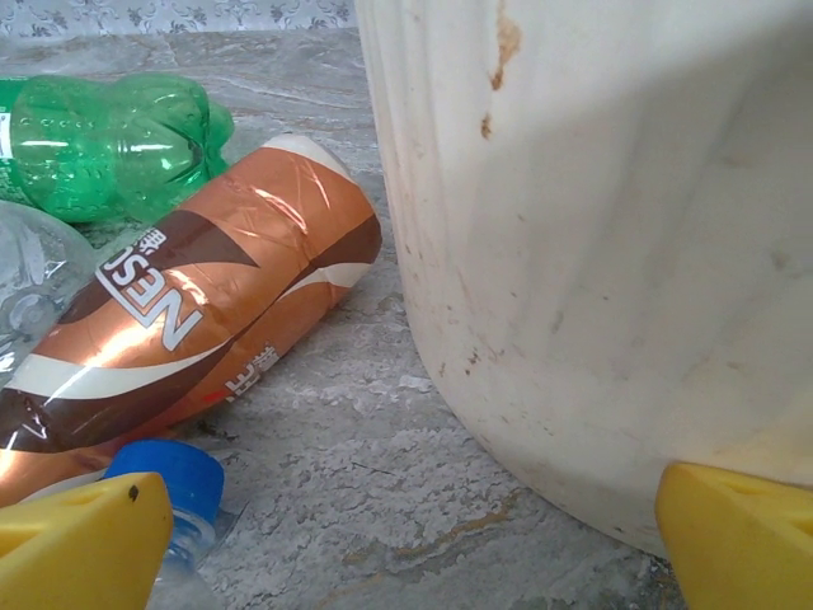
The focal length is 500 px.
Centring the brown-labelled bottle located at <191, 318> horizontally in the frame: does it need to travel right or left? right
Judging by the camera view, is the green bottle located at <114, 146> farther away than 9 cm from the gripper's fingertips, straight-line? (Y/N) Y
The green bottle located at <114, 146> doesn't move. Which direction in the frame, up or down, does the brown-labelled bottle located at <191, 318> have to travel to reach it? up
